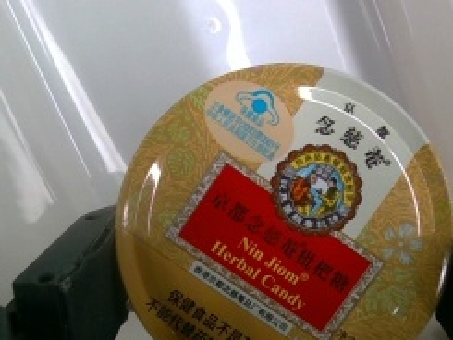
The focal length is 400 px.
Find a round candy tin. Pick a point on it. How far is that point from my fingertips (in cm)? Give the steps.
Where the fingertips would meet: at (275, 230), depth ≈ 11.2 cm
Round candy tin: at (285, 211), depth ≈ 7.8 cm
Forward = object depth - fingertip depth = 7.8 - 11.2 = -3.4 cm
Right of the fingertips ≈ -0.1 cm
Down from the fingertips ≈ -0.6 cm
Straight-line distance = √(forward² + right² + down²) = √((-3.4)² + (-0.1)² + (-0.6)²) = 3.5 cm
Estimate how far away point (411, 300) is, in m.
0.080
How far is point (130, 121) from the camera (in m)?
0.173
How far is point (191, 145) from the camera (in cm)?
7.7
